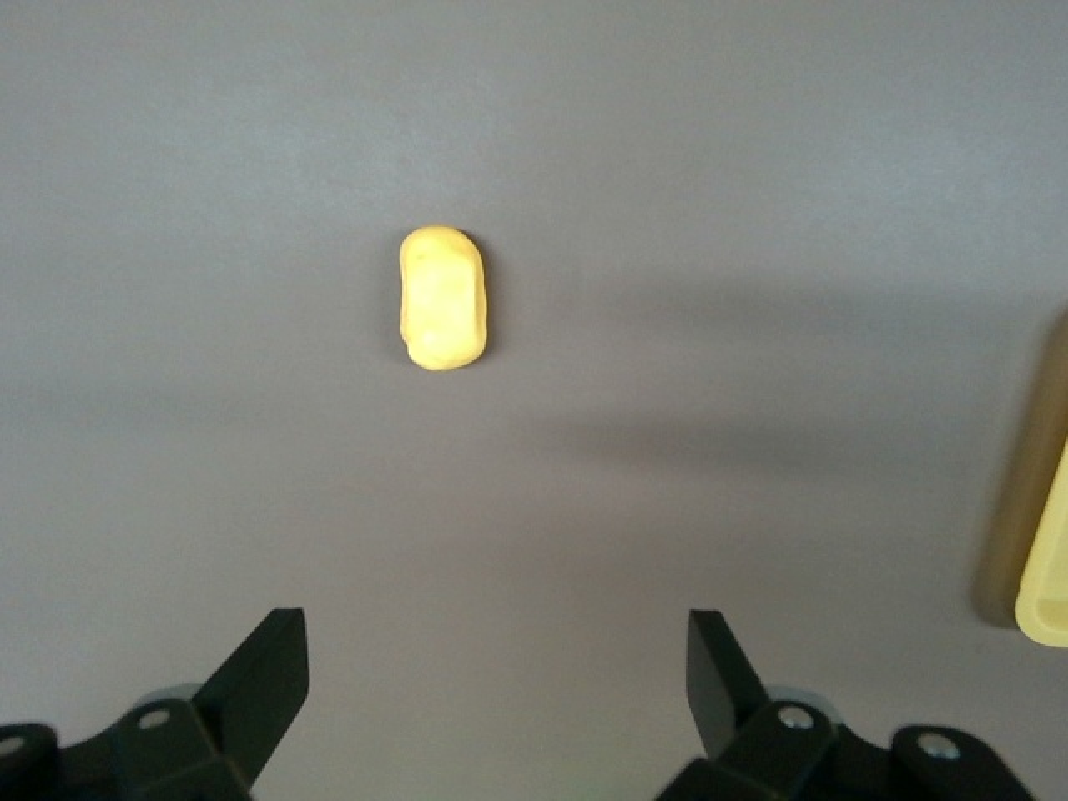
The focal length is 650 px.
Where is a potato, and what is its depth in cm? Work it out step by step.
Position in the image: (444, 299)
Endpoints: (443, 226), (443, 371)
Apparent size = 371 - 226 = 145 px
Real size: about 8.9 cm
Depth = focal length * real size / apparent size = 650 * 8.9 / 145 = 39.9 cm
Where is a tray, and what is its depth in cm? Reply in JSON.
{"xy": [1043, 551], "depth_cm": 44.7}
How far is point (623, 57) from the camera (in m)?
0.396
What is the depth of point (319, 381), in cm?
45.0
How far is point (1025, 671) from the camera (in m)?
0.491
